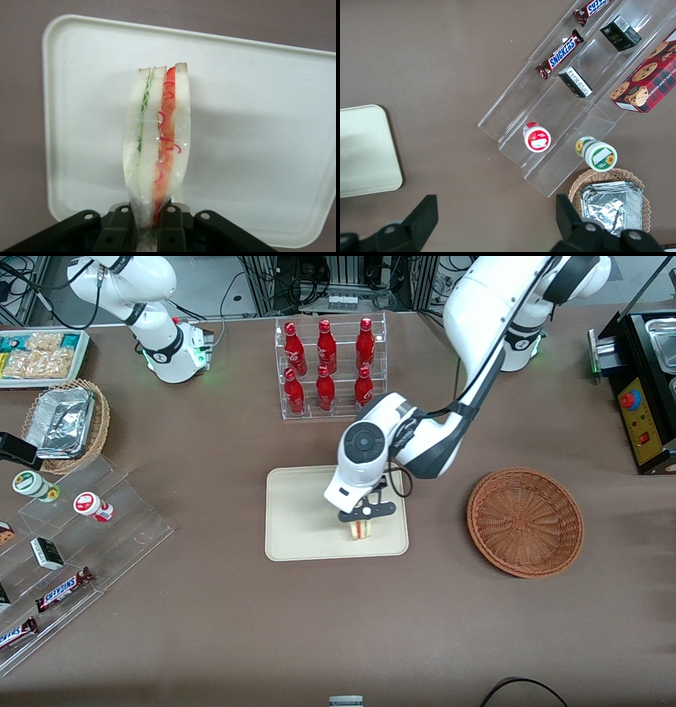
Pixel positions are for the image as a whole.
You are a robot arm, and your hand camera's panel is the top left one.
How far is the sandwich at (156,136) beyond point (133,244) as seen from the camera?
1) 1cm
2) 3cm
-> 2
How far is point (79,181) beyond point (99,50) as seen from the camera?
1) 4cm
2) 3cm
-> 1
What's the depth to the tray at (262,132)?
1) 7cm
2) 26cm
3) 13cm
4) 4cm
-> 2
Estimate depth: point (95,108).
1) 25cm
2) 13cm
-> 1
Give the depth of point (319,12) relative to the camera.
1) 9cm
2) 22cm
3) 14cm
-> 2
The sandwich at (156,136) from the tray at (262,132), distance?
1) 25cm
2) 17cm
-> 2
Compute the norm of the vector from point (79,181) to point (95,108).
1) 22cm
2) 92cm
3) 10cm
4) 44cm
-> 3
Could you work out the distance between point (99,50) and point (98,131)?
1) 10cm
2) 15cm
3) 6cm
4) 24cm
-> 1
